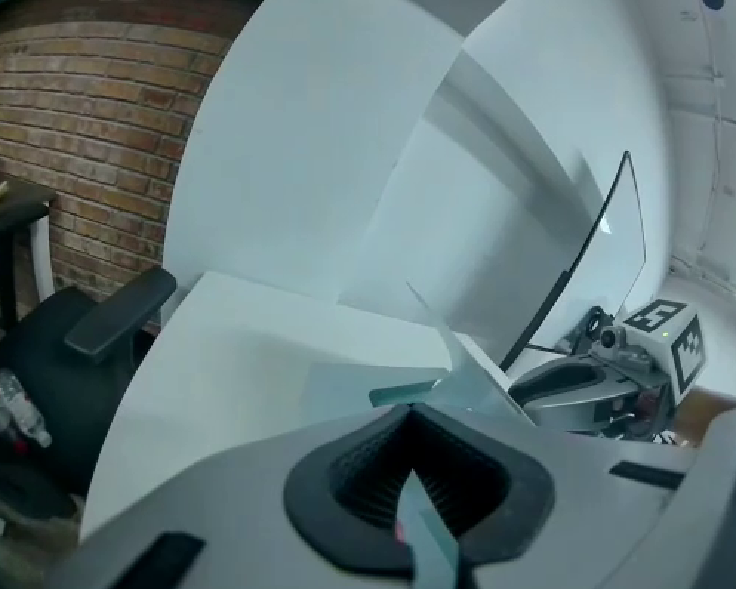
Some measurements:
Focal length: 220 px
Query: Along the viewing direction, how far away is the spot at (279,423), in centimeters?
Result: about 23.7 centimeters
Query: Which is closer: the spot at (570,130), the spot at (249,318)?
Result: the spot at (249,318)
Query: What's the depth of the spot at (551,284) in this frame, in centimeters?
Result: about 108.0 centimeters
